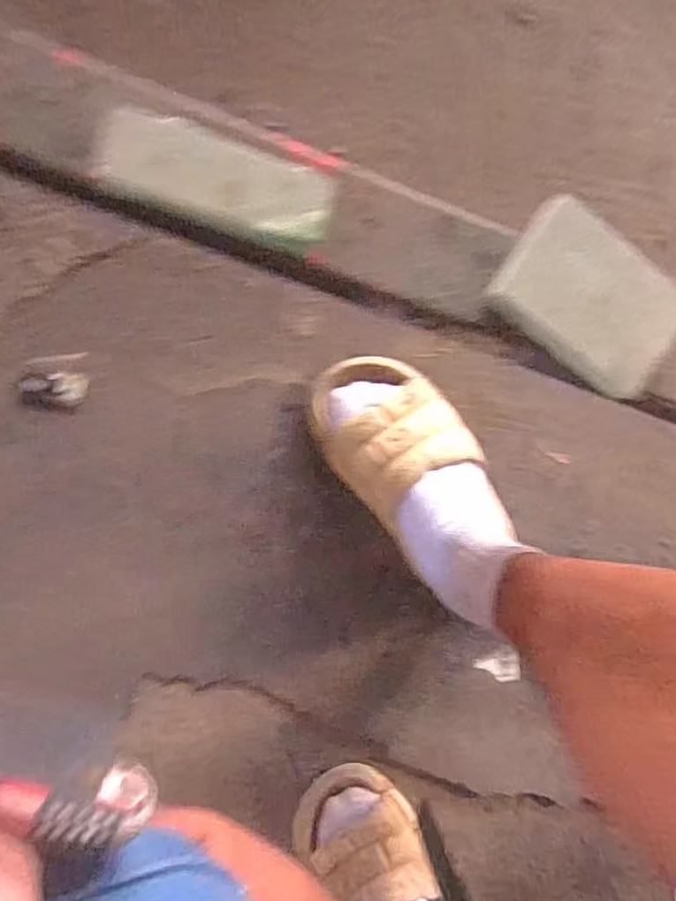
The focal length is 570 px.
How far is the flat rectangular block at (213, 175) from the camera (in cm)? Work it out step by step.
Opposite edges: (96, 133), (329, 219)
Real size ≈ 12.7 cm
Size in the image = sqrt((329 - 96)^2 + (219 - 133)^2) = 248 px
Depth = focal length * real size / size in the image = 570 * 12.7 / 248 = 29.2 cm
